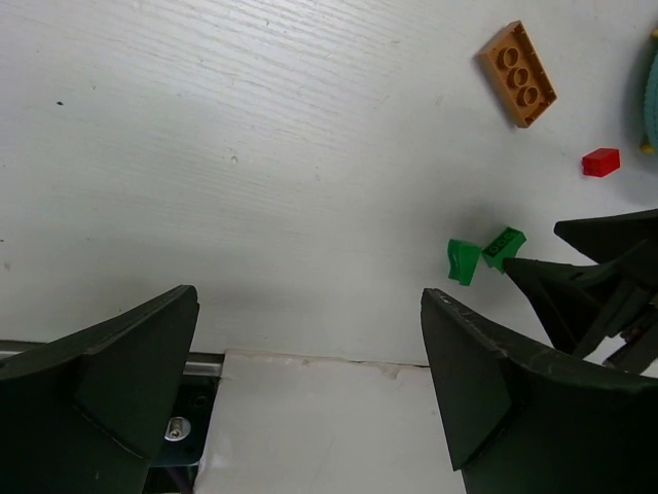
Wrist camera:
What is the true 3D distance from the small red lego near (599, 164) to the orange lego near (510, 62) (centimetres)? I get 11.8 centimetres.
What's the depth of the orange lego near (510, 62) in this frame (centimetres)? The depth is 27.3 centimetres.
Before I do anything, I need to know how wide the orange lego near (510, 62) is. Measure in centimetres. Close to 3.6 centimetres.
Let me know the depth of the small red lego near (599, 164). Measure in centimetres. Around 31.6 centimetres.
